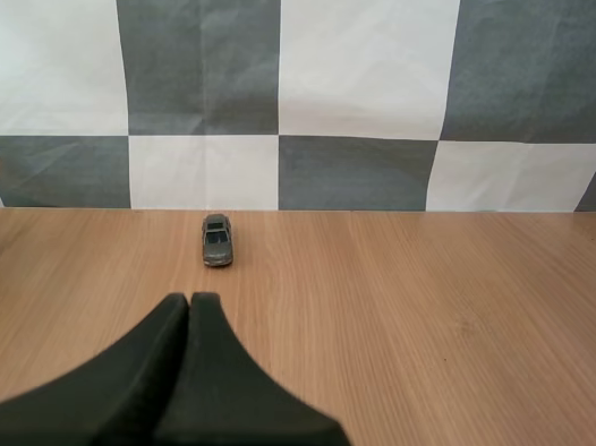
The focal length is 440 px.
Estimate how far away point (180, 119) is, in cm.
45.1
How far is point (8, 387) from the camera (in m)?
0.269
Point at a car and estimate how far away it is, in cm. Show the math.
Pixel: (216, 225)
Endpoints: (203, 240), (232, 239)
Size in the image = √((232 − 203)² + (240 − 239)²) = 29 px
True size ≈ 2.5 cm
Distance from the camera = focal length × true size / size in the image = 440 × 2.5 / 29 = 37.9 cm
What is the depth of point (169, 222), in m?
0.445
